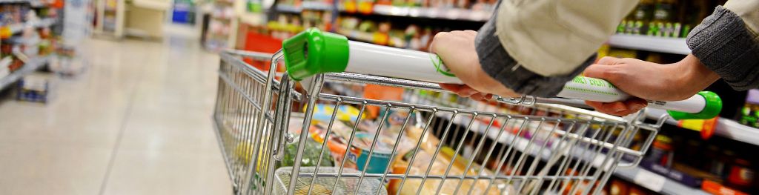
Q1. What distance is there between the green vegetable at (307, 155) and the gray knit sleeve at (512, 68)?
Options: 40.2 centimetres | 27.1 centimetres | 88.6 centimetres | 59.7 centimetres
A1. 59.7 centimetres

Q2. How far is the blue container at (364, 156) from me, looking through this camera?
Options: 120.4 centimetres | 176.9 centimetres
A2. 120.4 centimetres

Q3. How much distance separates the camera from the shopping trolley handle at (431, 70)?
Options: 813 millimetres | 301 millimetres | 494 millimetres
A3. 813 millimetres

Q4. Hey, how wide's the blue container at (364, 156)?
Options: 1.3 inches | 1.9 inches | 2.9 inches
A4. 2.9 inches

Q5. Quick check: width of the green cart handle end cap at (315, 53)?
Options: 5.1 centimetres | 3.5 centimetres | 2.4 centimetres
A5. 5.1 centimetres

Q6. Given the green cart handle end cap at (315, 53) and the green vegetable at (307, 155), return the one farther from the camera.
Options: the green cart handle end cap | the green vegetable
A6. the green vegetable

